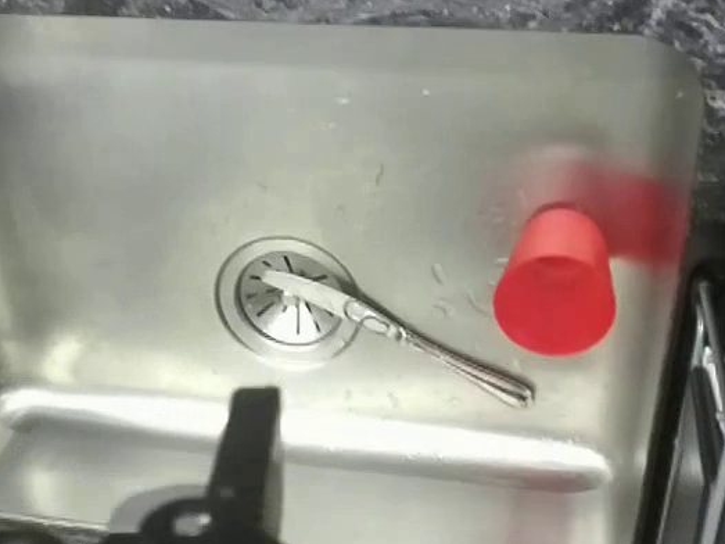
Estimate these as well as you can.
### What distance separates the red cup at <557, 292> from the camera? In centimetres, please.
63.1 cm

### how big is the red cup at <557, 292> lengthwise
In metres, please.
0.100 m

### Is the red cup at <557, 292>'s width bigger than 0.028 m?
Yes

